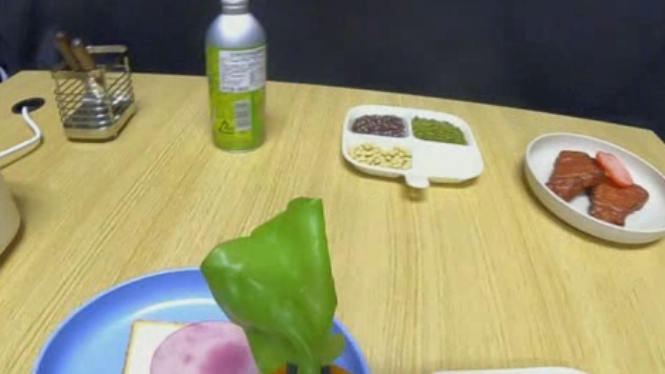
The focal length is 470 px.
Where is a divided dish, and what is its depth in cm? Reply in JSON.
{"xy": [413, 146], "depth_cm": 52.2}
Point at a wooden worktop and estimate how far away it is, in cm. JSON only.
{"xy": [498, 306], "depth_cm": 33.4}
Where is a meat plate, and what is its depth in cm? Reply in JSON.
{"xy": [604, 189], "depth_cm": 45.2}
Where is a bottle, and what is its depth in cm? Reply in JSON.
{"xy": [237, 72], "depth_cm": 46.5}
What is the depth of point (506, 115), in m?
0.67
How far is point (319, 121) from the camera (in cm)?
61.3
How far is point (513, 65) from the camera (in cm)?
69.6
